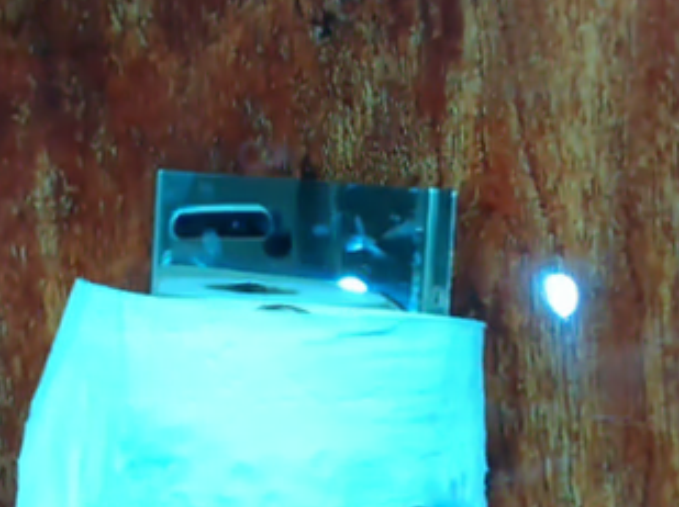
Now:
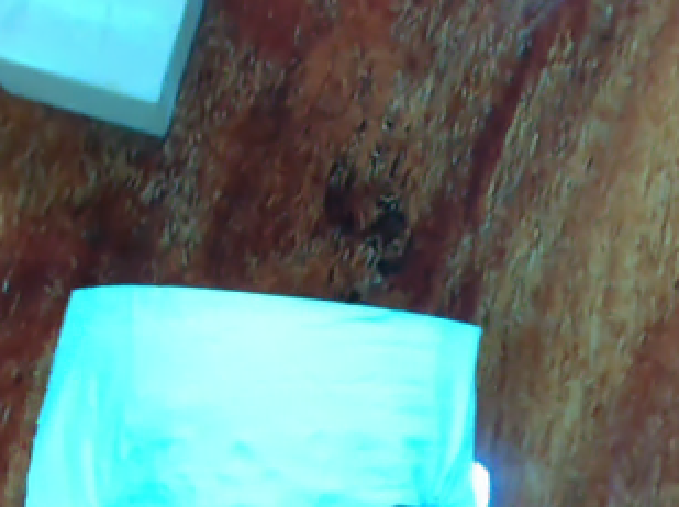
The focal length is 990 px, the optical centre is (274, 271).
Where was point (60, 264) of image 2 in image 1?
[19, 88]
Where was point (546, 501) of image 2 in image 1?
[594, 158]
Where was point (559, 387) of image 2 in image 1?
[571, 36]
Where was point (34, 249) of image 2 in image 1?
out of view
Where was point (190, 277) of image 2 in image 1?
[154, 56]
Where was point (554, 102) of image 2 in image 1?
out of view
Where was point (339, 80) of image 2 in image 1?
out of view
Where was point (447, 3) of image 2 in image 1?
out of view
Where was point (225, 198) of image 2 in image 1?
out of view
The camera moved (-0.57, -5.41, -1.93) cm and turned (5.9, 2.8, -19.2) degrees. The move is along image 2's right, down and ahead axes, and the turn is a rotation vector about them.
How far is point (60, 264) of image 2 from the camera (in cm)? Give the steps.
In image 1: (19, 88)
Lens distortion: small
Without the rotation = (19, 88) rotated by (-5.9, -2.8, 19.2) degrees = (30, 108)
Disparity in y = 108 - 264 = -156 px
Pixels from centre = 108 - 271 = -163 px
Depth = (focal length · move down - pixels from centre · move ahead) / disparity = (990 · (-5.41) - (-163) · (-1.93)) / (-156) = (-5355.9 - 314.59) / (-156) = -5670.49 / (-156) = 36.3 cm
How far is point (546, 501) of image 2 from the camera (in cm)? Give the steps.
In image 1: (594, 158)
Lens distortion: small
Without the rotation = (594, 158) rotated by (-5.9, -2.8, 19.2) degrees = (544, 361)
Disparity in y = 361 - 501 = -140 px
Pixels from centre = 361 - 271 = 90 px
Depth = (focal length · move down - pixels from centre · move ahead) / disparity = (990 · (-5.41) - 90 · (-1.93)) / (-140) = (-5355.9 - (-173.7)) / (-140) = -5182.2 / (-140) = 37.0 cm
